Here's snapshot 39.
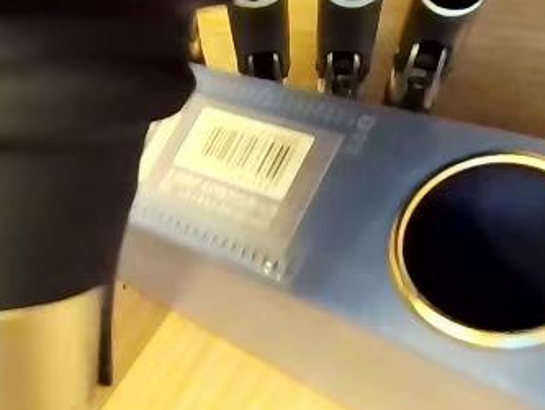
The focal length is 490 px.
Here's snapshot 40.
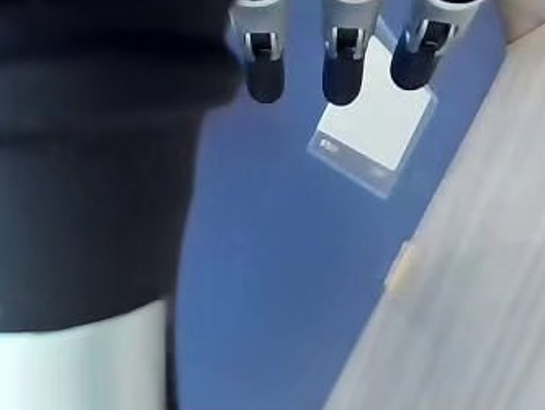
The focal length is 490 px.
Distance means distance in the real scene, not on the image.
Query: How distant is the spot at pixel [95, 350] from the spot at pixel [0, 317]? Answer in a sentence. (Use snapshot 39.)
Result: From the spot at pixel [0, 317] to the spot at pixel [95, 350] it is 2.1cm.
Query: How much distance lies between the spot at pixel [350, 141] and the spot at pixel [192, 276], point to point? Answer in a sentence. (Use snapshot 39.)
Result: The spot at pixel [350, 141] and the spot at pixel [192, 276] sit about 5.5cm from each other.
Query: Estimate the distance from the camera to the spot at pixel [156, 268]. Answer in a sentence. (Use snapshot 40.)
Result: The spot at pixel [156, 268] lies at roughly 6.4cm from the camera.
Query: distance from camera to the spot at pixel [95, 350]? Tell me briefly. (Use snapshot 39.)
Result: The depth of the spot at pixel [95, 350] is 7.5cm.
